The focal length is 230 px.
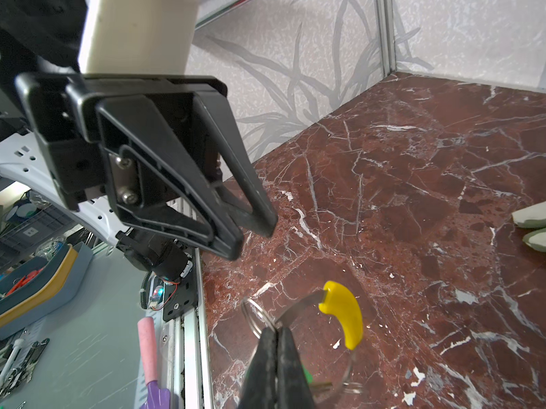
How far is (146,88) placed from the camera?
11.2 cm

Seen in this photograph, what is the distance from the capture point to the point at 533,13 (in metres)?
0.408

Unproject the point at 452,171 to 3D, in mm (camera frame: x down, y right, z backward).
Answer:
(-52, 299, -383)

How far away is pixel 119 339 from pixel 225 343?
24.9cm

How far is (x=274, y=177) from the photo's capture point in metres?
0.594

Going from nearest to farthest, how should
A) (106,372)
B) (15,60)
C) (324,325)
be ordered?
(15,60)
(324,325)
(106,372)

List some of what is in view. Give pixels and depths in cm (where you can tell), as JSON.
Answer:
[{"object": "keyring", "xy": [303, 302]}, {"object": "yellow sleeve", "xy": [342, 313], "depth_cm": 14.9}, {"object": "small silver ring", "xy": [255, 315]}]

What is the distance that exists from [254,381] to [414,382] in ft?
0.856

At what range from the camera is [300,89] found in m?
0.709

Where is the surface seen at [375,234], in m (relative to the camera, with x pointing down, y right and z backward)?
(0.045, 0.162, -0.366)

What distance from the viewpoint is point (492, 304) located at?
25.1cm

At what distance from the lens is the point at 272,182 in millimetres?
585

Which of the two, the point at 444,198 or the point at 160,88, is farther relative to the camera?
the point at 444,198

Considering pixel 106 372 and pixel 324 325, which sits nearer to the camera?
pixel 324 325

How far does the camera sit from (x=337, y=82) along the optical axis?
28.85 inches

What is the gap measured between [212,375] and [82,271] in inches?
22.07

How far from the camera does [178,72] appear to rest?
0.137 metres

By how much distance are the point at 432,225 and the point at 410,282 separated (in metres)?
0.094
